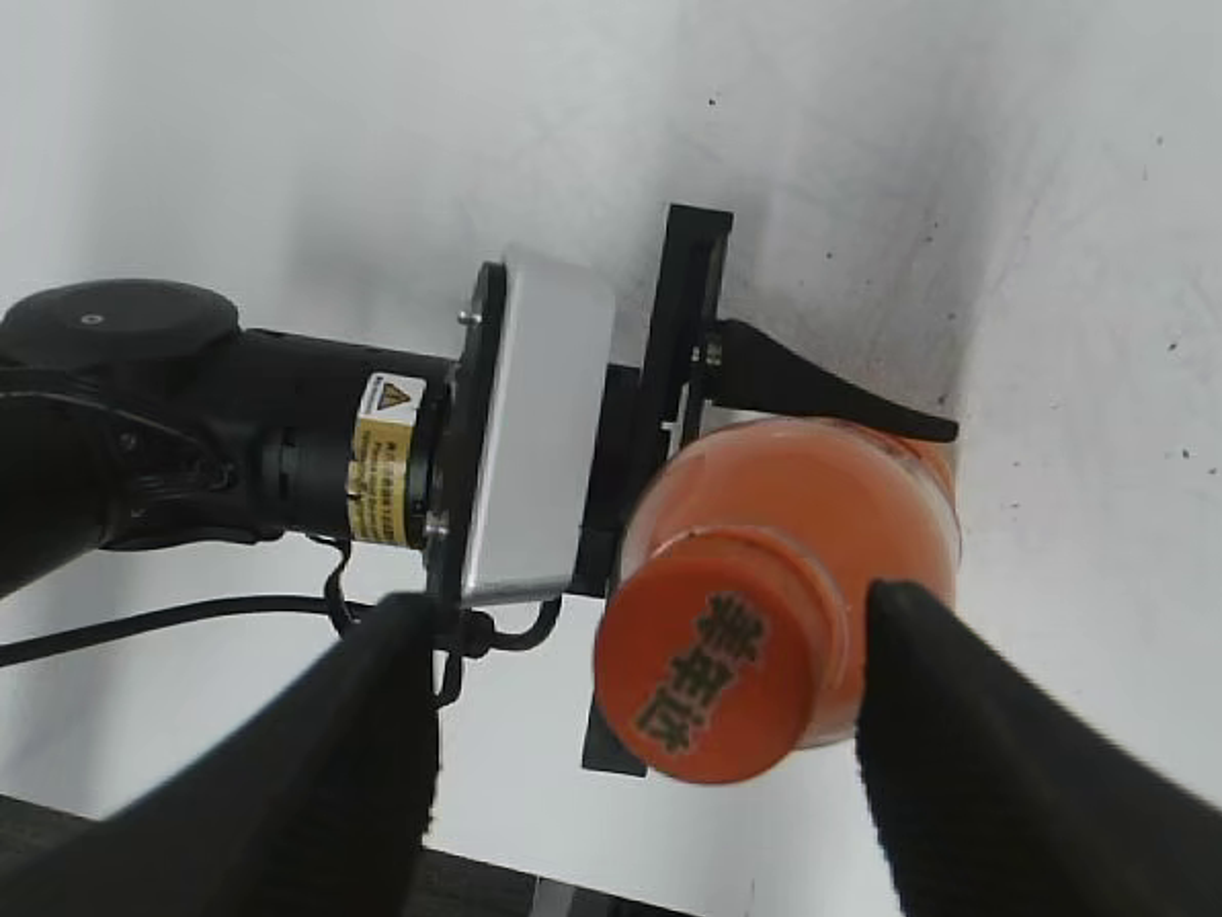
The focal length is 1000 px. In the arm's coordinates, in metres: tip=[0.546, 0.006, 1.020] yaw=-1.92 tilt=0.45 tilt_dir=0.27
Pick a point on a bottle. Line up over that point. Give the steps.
Bottle: at (759, 542)
Spot straight below the gripper: (671, 645)
Offset right in the image ~ 0.010 m
Offset up in the image ~ 0.012 m
Image right, in the arm's axes = (cos(yaw), sin(yaw)) = (cos(-1.92), sin(-1.92)) = (-0.342, -0.940)
Image up, in the arm's axes = (-sin(yaw), cos(yaw)) = (0.940, -0.342)
Move = offset right * image right + offset up * image up = 0.010 * (-0.342, -0.940) + 0.012 * (0.940, -0.342) = (0.008, -0.014) m
Target = tip + move = (0.546, 0.006) + (0.008, -0.014) = (0.554, -0.008) m
Distance to move = sqrt(0.008**2 + (-0.014)**2) = 0.016 m
Lined up already (within 0.02 m)? 0.016 < 0.02, so yes
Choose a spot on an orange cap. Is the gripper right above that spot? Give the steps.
Orange cap: at (712, 641)
Spot straight below the gripper: (671, 645)
Offset right in the image ~ 0.006 m
Offset up in the image ~ 0.001 m
Image right, in the arm's axes = (cos(yaw), sin(yaw)) = (cos(-1.92), sin(-1.92)) = (-0.342, -0.940)
Image up, in the arm's axes = (-sin(yaw), cos(yaw)) = (0.940, -0.342)
Move = offset right * image right + offset up * image up = 0.006 * (-0.342, -0.940) + 0.001 * (0.940, -0.342) = (-0.001, -0.006) m
Target = tip + move = (0.546, 0.006) + (-0.001, -0.006) = (0.545, 0.000) m
Distance to move = sqrt((-0.001)**2 + (-0.006)**2) = 0.006 m
Lined up (within 0.02 m)? 0.006 < 0.02, so yes
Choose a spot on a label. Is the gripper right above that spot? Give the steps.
Label: at (390, 405)
Spot straight below the gripper: (671, 645)
Offset right in the image ~ -0.108 m
Offset up in the image ~ 0.030 m
Image right, in the arm's axes = (cos(yaw), sin(yaw)) = (cos(-1.92), sin(-1.92)) = (-0.342, -0.940)
Image up, in the arm's axes = (-sin(yaw), cos(yaw)) = (0.940, -0.342)
Move = offset right * image right + offset up * image up = -0.108 * (-0.342, -0.940) + 0.030 * (0.940, -0.342) = (0.065, 0.091) m
Target = tip + move = (0.546, 0.006) + (0.065, 0.091) = (0.611, 0.097) m
Distance to move = sqrt(0.065**2 + 0.091**2) = 0.112 m
Lined up (within 0.02 m)? 0.112 >= 0.02, so no
